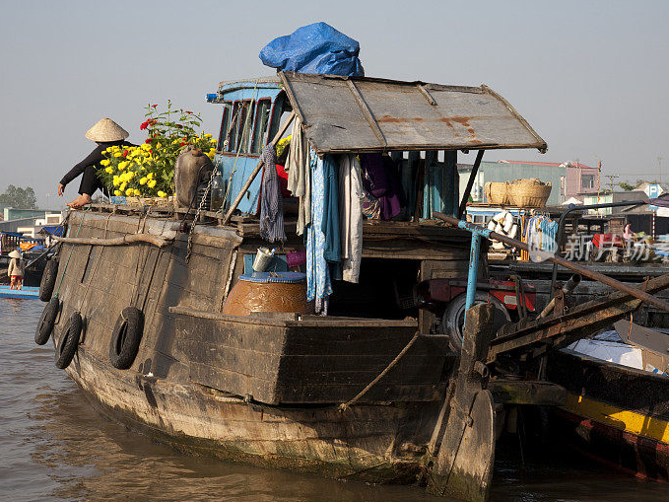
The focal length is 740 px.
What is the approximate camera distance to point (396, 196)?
263 inches

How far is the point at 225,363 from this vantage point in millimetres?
5146

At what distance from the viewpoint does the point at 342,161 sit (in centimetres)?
573

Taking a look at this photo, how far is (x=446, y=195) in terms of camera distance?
271 inches

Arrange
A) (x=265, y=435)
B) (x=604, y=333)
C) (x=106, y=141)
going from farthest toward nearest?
1. (x=106, y=141)
2. (x=604, y=333)
3. (x=265, y=435)

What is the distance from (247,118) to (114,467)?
11.4 ft

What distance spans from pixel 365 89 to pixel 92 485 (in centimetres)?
402

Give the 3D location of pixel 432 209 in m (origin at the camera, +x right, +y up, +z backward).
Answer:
(0.90, 0.38, -6.82)

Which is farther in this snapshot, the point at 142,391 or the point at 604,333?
the point at 604,333

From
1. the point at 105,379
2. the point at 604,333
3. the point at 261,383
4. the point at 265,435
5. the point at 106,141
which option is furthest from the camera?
the point at 106,141

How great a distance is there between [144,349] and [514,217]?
50.5ft

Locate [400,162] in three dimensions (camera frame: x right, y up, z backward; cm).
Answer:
(62, 83, -689)

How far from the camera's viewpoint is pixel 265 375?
479 cm

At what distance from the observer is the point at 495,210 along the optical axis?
826 inches

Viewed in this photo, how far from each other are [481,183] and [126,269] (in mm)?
36497

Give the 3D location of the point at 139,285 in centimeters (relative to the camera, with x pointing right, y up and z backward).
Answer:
(-193, -34, -739)

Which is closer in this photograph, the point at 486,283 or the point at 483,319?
the point at 483,319

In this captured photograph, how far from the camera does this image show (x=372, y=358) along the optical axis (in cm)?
494

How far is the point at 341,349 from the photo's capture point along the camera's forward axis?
4.82m

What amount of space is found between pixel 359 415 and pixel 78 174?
684 centimetres

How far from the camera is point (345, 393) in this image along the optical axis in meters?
5.01

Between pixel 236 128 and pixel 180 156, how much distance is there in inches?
24.9

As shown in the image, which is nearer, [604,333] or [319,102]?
[319,102]
